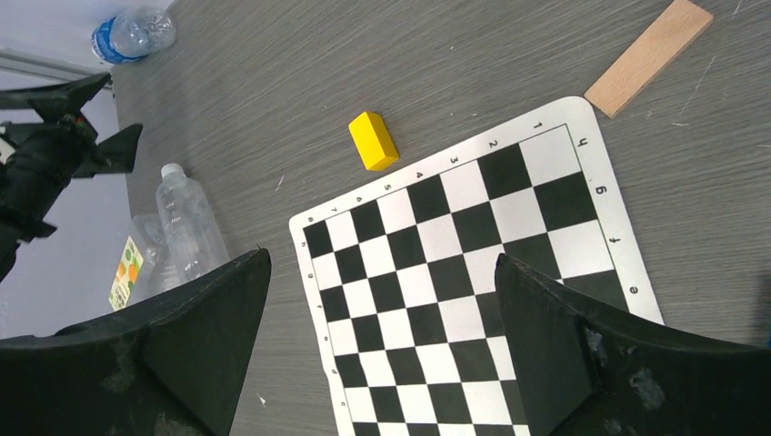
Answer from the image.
Please give distance of the slim unlabelled bottle at pixel 194,232 from the chessboard at pixel 473,272. Report lengths in meters.
Answer: 0.365
What distance separates the wooden strip from the camera (meters)?
Answer: 0.252
Which of these two is further from the camera: the chessboard, the slim unlabelled bottle at pixel 194,232?
Answer: slim unlabelled bottle
From this vantage point, how far off is the yellow-orange label (meters)?
Answer: 0.549
What's the length of the vector from the yellow-orange label at pixel 130,272 to the yellow block at pixel 373,141 (meters)?
Answer: 0.421
